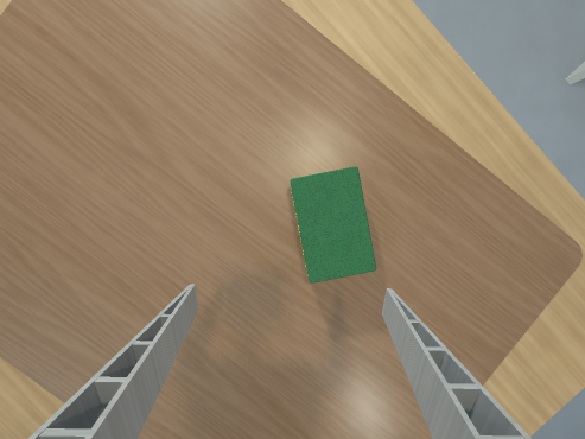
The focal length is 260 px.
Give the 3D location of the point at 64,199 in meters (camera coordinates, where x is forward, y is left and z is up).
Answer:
(0.231, 0.198, 0.017)

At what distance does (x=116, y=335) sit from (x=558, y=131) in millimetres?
1626

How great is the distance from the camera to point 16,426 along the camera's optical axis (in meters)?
0.235

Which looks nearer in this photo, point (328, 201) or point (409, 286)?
point (328, 201)

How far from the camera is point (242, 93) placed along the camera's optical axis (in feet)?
0.755

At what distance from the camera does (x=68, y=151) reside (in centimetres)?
23.1

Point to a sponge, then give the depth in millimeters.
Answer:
(332, 224), 206 millimeters

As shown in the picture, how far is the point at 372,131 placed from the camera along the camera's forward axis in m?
0.231

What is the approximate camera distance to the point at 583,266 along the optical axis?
0.769 ft

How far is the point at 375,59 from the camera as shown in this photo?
230 millimetres

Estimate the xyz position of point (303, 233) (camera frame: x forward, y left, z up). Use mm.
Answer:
(206, -9, -11)

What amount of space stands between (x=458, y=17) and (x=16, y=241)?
5.032 ft

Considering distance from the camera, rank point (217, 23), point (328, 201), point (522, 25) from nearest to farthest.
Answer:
1. point (328, 201)
2. point (217, 23)
3. point (522, 25)

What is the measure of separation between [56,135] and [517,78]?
1.535 meters

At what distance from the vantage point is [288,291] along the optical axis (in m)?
0.234

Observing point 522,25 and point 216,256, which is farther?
point 522,25

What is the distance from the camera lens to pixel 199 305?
0.766 feet

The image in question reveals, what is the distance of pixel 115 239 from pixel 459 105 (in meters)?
0.327
